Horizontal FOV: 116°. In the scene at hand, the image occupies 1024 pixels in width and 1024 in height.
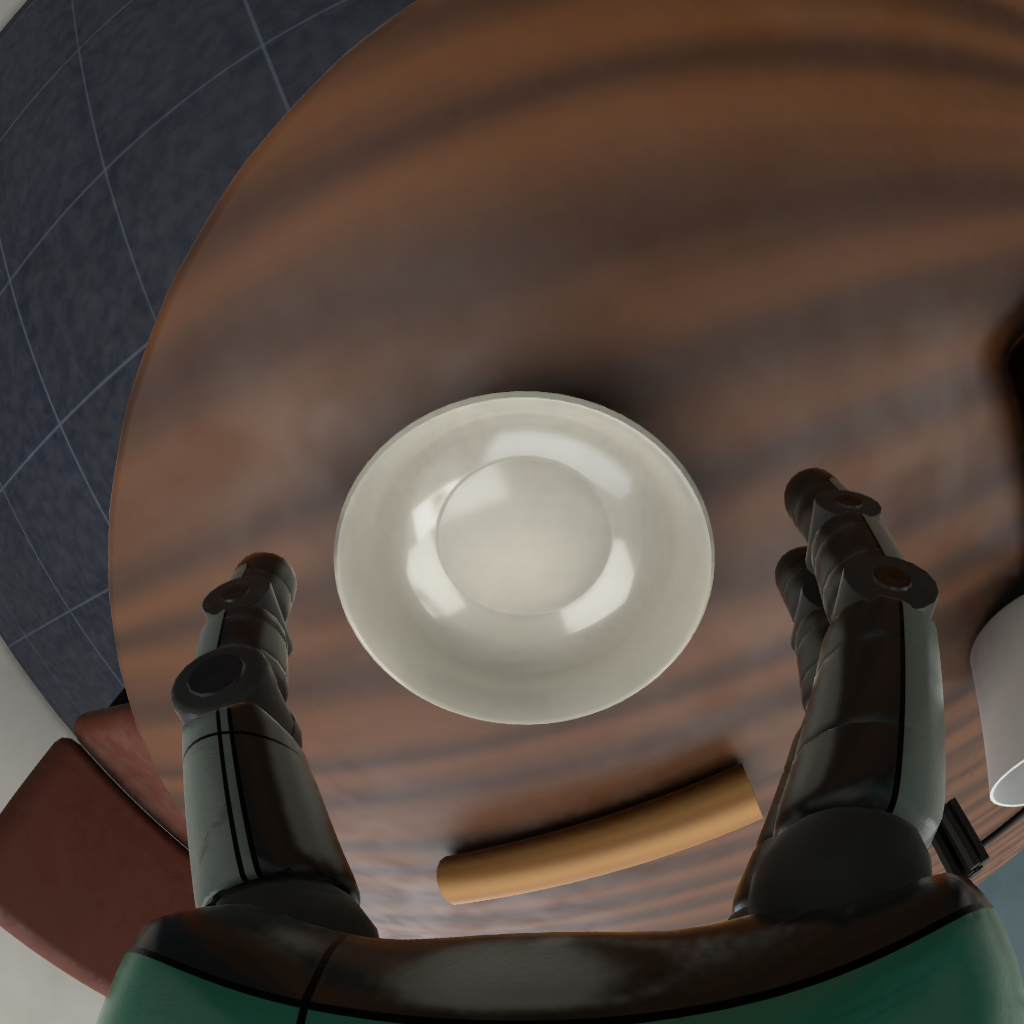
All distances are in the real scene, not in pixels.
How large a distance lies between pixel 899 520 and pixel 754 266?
0.133 m

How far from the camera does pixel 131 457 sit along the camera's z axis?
0.594ft

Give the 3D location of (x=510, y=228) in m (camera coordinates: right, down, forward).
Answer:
(0.000, -0.092, 0.147)

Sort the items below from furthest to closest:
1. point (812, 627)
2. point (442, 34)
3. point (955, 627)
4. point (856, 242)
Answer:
1. point (955, 627)
2. point (856, 242)
3. point (442, 34)
4. point (812, 627)

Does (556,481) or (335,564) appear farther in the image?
(556,481)

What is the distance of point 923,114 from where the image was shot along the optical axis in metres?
0.111

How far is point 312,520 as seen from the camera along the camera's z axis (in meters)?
0.190

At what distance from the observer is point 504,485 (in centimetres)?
17.5

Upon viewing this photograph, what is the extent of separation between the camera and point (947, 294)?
14.2cm

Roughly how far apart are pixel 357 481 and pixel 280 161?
0.122m

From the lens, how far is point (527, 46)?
0.119 metres

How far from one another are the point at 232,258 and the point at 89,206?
3.868 feet

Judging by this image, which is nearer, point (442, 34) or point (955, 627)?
point (442, 34)

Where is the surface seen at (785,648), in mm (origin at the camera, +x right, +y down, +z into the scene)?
(130, 65, 210)

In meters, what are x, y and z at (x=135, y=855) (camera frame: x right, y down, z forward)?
(-0.806, 0.735, 0.687)

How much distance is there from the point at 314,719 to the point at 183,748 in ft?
0.631

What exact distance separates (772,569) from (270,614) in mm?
187

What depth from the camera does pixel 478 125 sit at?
0.434 feet

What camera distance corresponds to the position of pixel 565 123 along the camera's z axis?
131 millimetres

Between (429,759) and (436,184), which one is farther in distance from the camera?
(429,759)

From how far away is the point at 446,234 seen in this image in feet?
0.486

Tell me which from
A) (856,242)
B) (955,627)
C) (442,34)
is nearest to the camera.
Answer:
(442,34)

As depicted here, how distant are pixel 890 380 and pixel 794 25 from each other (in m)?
0.149
